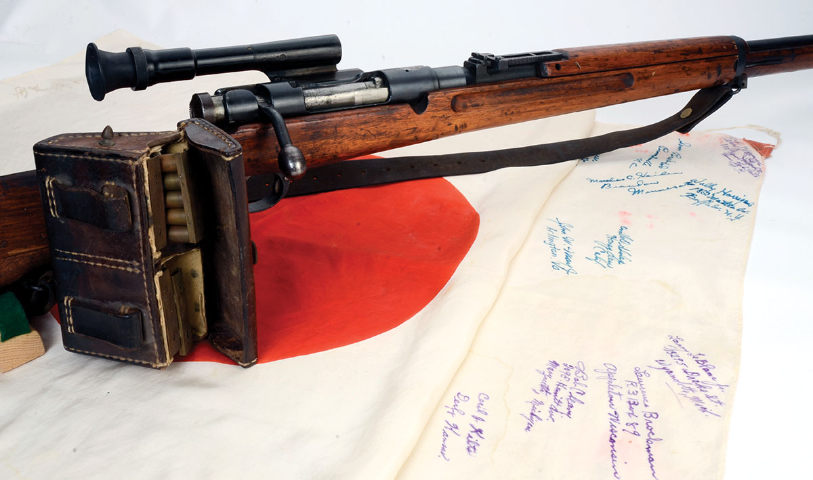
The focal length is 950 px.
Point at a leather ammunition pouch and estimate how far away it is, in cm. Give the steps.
Position in the image: (149, 244)
Edges: (107, 137), (190, 348)
Size in pixels = sqrt((190 - 107)**2 + (348 - 137)**2) = 227 px
True size ~ 14.8 cm
Distance = focal length * true size / size in pixels = 950 * 14.8 / 227 = 61.9 cm
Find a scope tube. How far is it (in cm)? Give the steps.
Position in the image: (206, 61)
Edges: (85, 72), (341, 49)
Size in pixels = sqrt((341 - 85)**2 + (72 - 49)**2) = 257 px
True size ~ 18.8 cm
Distance = focal length * true size / size in pixels = 950 * 18.8 / 257 = 69.5 cm
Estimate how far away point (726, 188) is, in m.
0.911
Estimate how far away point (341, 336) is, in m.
0.689
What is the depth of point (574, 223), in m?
0.850
